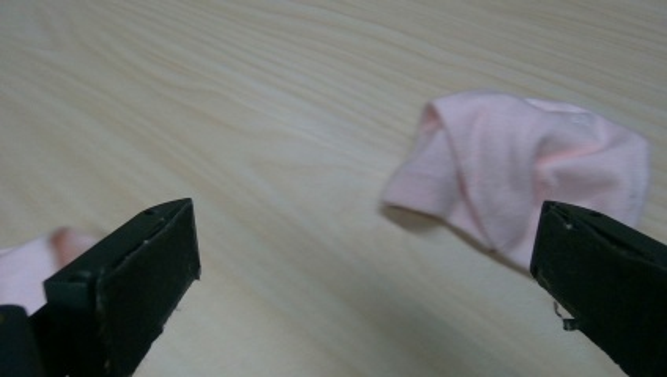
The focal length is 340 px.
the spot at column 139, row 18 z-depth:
26.3 centimeters.
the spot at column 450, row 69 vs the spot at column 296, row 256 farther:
The spot at column 450, row 69.
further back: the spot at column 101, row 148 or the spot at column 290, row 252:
The spot at column 101, row 148.
